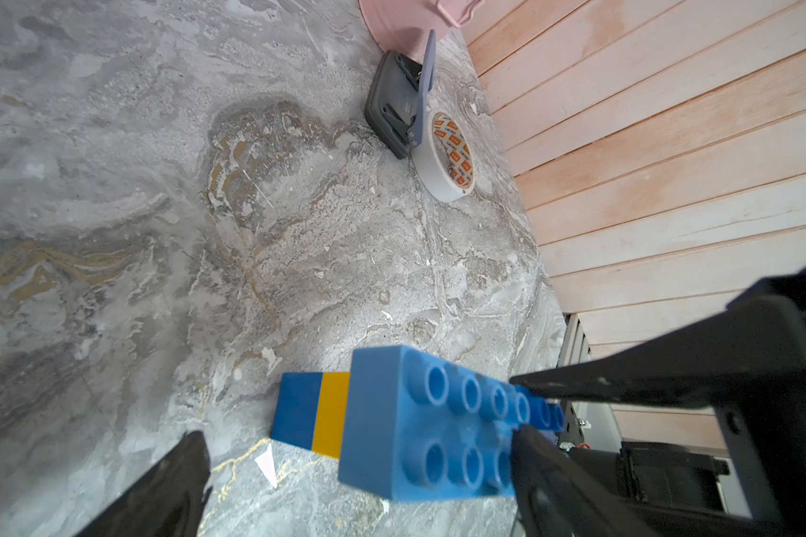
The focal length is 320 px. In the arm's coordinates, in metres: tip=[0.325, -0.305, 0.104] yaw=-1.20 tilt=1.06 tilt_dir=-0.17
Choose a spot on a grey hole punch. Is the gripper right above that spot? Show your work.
Grey hole punch: at (398, 102)
Where the gripper would land: (360, 439)
Error right in the image ≈ 0.107 m
Error up in the image ≈ 0.249 m
Image right, in the arm's axes = (cos(yaw), sin(yaw)) = (cos(-1.20), sin(-1.20)) = (0.362, -0.932)
Image up, in the arm's axes = (-sin(yaw), cos(yaw)) = (0.932, 0.362)
Move = error right * image right + error up * image up = 0.107 * (0.362, -0.932) + 0.249 * (0.932, 0.362) = (0.271, -0.010) m
Target = tip + move = (0.325, -0.305) + (0.271, -0.010) = (0.596, -0.315) m
Distance to move = sqrt(0.271^2 + (-0.010)^2) = 0.271 m
Lined up (within 0.02 m)? 0.271 >= 0.02, so no
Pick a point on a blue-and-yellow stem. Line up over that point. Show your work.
Blue-and-yellow stem: at (308, 411)
Where the gripper would land: (360, 439)
Error right in the image ≈ 0.020 m, ignoring height (the point only appears left of the landing spot because of the viewpoint)
Error up in the image ≈ 0.005 m
Image right, in the arm's axes = (cos(yaw), sin(yaw)) = (cos(-1.20), sin(-1.20)) = (0.362, -0.932)
Image up, in the arm's axes = (-sin(yaw), cos(yaw)) = (0.932, 0.362)
Move = error right * image right + error up * image up = 0.020 * (0.362, -0.932) + 0.005 * (0.932, 0.362) = (0.012, -0.017) m
Target = tip + move = (0.325, -0.305) + (0.012, -0.017) = (0.337, -0.322) m
Distance to move = sqrt(0.012^2 + (-0.017)^2) = 0.021 m
Already lined up (within 0.02 m)? 0.021 >= 0.02, so no
